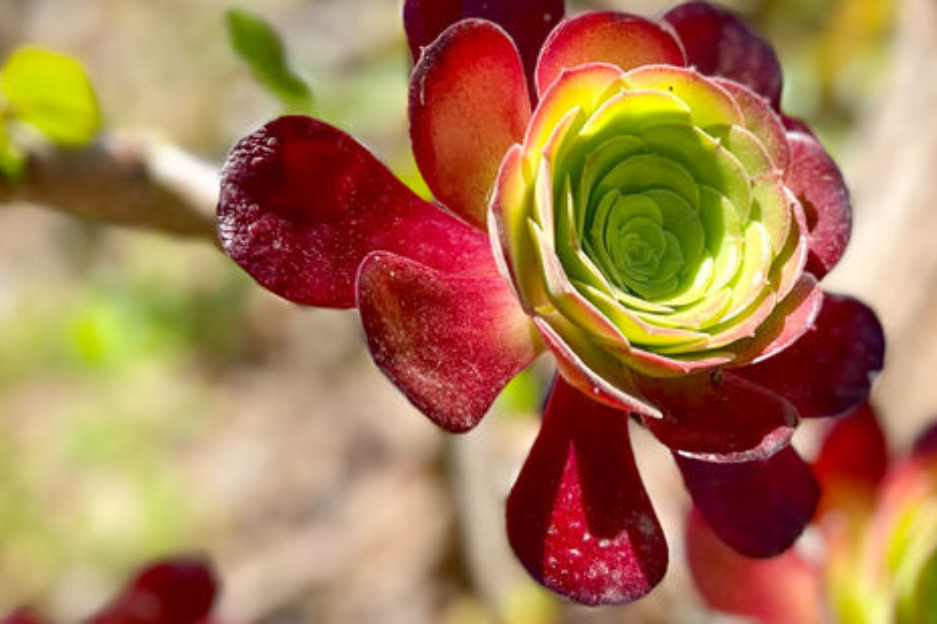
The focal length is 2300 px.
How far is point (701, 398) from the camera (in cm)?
36.2
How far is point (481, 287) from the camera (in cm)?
37.1
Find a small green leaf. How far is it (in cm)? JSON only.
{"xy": [49, 95], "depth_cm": 43.5}
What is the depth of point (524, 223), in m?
0.36
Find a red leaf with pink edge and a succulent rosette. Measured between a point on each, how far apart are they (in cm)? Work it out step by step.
Red leaf with pink edge: at (584, 505), depth ~ 36.9 cm
Succulent rosette: at (584, 253), depth ~ 35.5 cm
Offset across the image ~ 4.1 cm
Depth offset = 36.9 - 35.5 = 1.4 cm
Total distance = sqrt(offset across the image**2 + depth offset**2) = sqrt(4.1**2 + 1.4**2) = 4.3 cm
